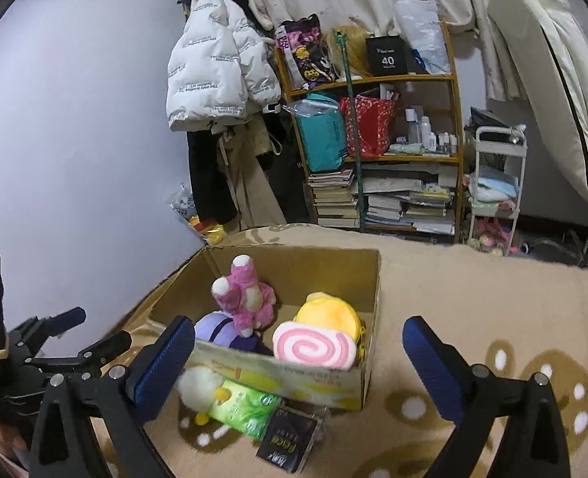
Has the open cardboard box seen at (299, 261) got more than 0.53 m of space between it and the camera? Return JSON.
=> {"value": false}
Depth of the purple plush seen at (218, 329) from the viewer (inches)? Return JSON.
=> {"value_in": 11.4}
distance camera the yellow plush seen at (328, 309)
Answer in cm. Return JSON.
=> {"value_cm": 28.3}
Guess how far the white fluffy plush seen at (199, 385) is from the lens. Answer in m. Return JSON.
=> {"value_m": 0.239}
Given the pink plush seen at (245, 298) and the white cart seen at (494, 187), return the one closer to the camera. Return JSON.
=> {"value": "pink plush"}
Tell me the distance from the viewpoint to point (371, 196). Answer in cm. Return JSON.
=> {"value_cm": 105.6}
